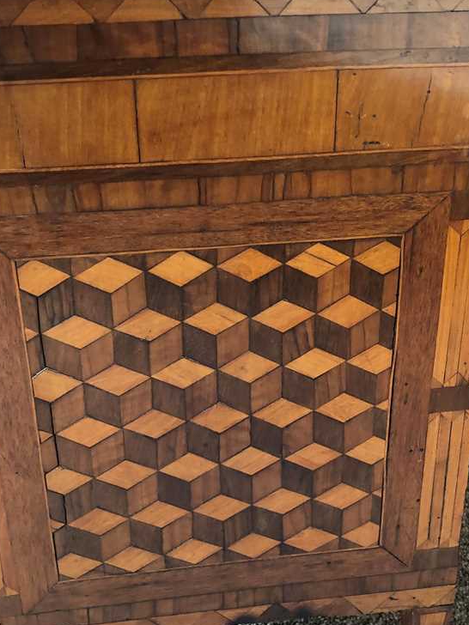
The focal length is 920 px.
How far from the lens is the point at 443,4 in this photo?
1.92 ft

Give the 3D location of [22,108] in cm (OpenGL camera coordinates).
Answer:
(-13, 13, -58)

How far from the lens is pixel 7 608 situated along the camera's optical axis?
75 centimetres

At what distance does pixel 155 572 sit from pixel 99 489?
96 mm

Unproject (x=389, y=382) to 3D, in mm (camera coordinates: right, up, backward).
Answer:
(121, -54, -714)

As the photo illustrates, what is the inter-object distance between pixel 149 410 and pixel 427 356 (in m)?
0.22

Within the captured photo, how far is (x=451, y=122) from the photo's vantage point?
628mm

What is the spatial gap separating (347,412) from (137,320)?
19 centimetres

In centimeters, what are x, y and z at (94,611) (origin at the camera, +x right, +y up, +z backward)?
(-12, -25, -77)

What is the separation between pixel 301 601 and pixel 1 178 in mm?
442

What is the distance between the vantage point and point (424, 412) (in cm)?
73

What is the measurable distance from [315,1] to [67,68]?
161 mm

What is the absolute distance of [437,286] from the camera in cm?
68

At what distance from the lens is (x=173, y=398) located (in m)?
0.69

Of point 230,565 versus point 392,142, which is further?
point 230,565

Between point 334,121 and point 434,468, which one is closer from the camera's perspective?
point 334,121

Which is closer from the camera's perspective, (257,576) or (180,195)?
(180,195)

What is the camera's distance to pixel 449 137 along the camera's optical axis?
63 centimetres

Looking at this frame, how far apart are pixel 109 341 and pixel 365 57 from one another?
27cm

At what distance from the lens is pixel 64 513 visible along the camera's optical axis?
72cm

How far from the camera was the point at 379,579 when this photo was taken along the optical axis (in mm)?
795
